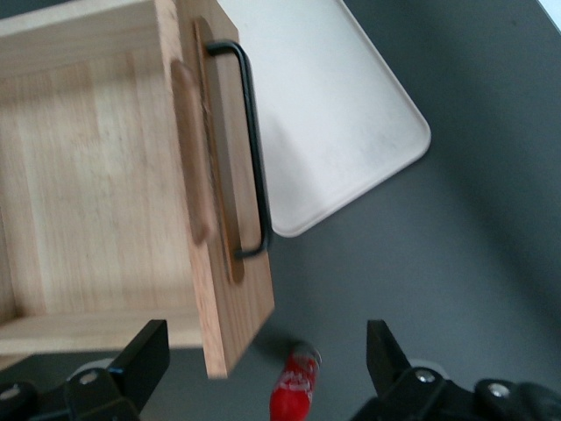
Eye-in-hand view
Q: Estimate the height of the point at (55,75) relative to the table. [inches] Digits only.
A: 8.5
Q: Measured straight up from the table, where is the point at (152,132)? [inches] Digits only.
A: 8.4
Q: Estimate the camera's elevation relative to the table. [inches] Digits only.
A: 20.2
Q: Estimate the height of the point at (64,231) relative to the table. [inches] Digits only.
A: 8.6
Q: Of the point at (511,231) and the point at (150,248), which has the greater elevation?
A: point at (150,248)
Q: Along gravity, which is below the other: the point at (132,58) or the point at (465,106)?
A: point at (465,106)
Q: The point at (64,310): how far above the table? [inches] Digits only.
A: 8.7
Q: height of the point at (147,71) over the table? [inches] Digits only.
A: 8.5
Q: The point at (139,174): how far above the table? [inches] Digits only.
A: 8.5
